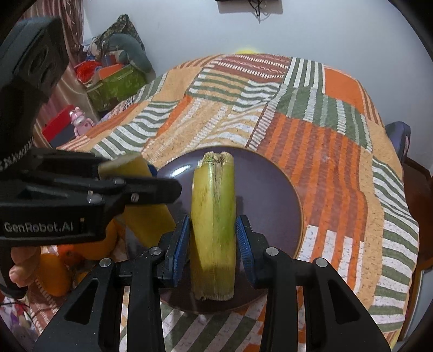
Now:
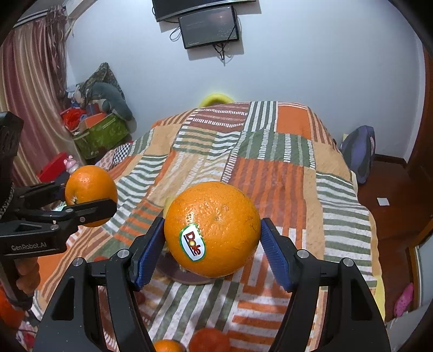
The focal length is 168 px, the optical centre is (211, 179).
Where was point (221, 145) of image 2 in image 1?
[253, 96]
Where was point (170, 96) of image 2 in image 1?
[195, 49]
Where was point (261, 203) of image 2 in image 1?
[308, 186]
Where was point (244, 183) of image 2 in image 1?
[284, 150]
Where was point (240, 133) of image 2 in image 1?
[279, 86]
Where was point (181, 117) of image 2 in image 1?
[204, 61]
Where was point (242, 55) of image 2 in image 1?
[280, 15]
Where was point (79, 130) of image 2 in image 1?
[92, 82]
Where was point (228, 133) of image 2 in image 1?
[263, 83]
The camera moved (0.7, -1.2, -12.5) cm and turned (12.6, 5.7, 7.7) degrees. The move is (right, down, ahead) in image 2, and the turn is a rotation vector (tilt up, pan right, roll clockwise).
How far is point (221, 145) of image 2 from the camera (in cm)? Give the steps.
Match in image 1: (253, 96)
Lens distortion: too large to triangulate
Depth by eye ≈ 47.5 cm
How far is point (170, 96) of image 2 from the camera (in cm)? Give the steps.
Match in image 1: (195, 49)
Lens distortion: too large to triangulate
Depth by eye ≈ 128.0 cm
